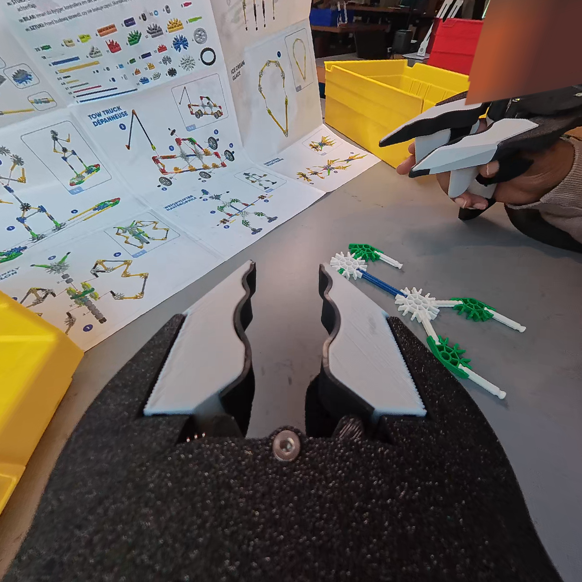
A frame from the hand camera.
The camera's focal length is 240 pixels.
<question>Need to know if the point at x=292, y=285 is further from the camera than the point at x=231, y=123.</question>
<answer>no</answer>
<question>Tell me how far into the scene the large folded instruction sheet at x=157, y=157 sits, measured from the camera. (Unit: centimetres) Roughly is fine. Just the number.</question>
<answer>34</answer>
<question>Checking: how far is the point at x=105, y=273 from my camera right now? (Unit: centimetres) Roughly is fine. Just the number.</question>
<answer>24</answer>
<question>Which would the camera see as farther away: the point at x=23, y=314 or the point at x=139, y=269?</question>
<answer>point at x=139, y=269</answer>
